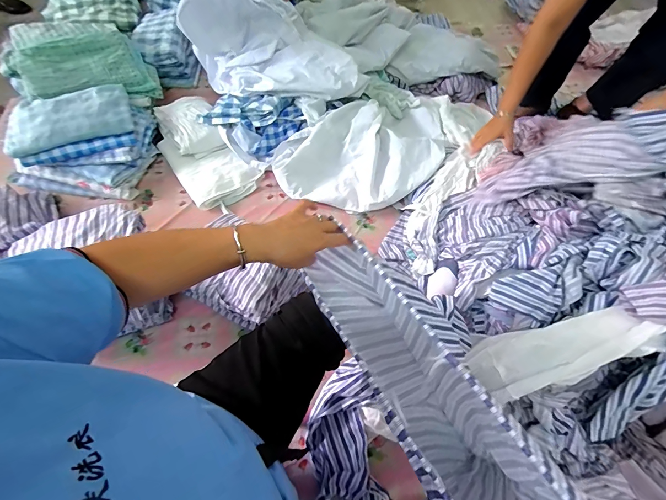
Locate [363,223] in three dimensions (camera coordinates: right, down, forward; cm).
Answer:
(10.2, -8.7, 108.6)

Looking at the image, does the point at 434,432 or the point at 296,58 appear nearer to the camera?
the point at 434,432

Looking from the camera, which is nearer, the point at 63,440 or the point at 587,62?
the point at 63,440

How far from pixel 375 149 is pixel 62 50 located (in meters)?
1.20

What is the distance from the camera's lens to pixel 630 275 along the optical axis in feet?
2.31

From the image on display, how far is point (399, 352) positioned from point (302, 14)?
145.8cm

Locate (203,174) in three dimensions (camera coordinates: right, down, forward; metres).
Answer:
(-0.450, -0.262, 1.133)

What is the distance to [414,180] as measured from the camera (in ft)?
3.49

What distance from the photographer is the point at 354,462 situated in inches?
29.02

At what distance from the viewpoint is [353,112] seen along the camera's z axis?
1.16 m

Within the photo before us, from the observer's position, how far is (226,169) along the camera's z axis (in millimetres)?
1141

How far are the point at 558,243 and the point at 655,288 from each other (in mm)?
193

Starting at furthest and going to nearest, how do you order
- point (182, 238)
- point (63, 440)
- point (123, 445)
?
point (182, 238), point (123, 445), point (63, 440)

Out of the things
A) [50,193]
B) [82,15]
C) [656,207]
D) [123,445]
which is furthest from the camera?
[82,15]

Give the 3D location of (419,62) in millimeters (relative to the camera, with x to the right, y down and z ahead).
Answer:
(352, -764, 1327)

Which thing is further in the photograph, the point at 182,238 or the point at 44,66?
the point at 44,66

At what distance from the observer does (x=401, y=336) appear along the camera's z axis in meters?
0.64

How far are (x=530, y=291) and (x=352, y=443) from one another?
55.4 centimetres

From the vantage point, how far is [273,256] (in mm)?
429

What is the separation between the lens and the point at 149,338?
903 millimetres

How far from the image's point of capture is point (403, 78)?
1369mm

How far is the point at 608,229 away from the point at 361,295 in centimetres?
64.8

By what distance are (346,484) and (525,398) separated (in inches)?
18.24
